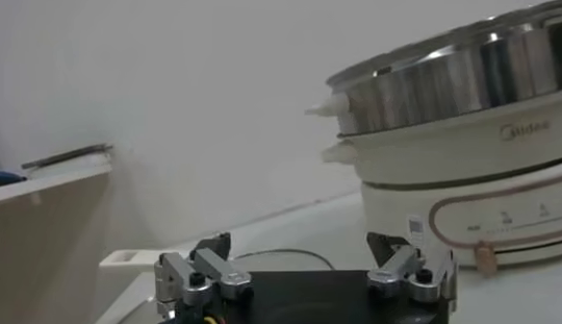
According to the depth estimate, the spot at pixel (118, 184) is 75.1 centimeters from the camera.
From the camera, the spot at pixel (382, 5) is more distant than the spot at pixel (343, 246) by 20.4 centimeters.
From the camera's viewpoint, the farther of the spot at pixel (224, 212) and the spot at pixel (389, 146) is the spot at pixel (224, 212).
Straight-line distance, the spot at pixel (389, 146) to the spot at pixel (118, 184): 62.5 centimeters.
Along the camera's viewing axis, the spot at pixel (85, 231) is 76.7 centimeters out.
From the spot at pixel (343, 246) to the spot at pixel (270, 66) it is 40.4 centimeters.
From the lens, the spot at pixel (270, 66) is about 70.9 centimeters away.
